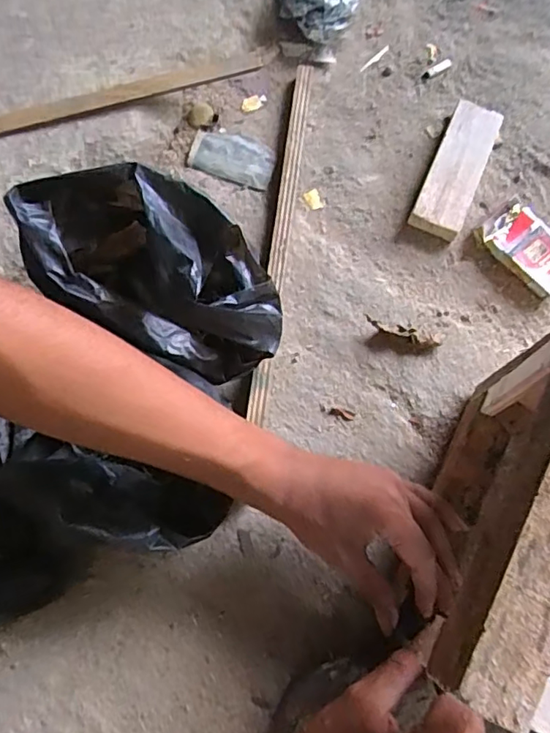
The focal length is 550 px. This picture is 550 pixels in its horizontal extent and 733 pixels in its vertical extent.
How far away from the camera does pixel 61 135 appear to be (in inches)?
21.17

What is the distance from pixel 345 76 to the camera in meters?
0.62

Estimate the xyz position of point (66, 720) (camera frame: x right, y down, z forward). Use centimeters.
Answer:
(-15.8, 26.7, 41.7)

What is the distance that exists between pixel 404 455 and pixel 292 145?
0.33 m

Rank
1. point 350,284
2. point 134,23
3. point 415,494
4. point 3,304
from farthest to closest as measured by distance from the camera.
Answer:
1. point 134,23
2. point 350,284
3. point 415,494
4. point 3,304

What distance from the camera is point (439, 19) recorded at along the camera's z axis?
640mm

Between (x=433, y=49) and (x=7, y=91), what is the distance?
45.8 cm

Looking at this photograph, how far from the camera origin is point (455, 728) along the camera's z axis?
11.74 inches

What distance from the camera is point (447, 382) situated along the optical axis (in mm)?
497

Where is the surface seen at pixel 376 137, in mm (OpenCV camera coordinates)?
(108, -243, 589)

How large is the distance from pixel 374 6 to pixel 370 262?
13.27 inches

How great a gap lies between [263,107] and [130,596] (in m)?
0.50

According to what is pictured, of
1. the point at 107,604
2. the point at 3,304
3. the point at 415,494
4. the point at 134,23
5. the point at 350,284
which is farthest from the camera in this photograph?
the point at 134,23

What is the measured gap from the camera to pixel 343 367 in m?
0.51

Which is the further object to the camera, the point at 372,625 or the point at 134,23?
the point at 134,23

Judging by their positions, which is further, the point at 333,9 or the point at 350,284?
the point at 333,9

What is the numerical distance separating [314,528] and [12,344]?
22.3 cm

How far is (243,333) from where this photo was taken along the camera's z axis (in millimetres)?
433

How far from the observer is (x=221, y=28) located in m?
0.59

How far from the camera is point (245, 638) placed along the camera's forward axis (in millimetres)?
434

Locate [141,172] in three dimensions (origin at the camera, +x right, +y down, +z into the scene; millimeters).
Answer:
(-98, -142, 406)

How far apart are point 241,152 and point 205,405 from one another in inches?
12.78

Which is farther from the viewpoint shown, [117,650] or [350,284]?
[350,284]
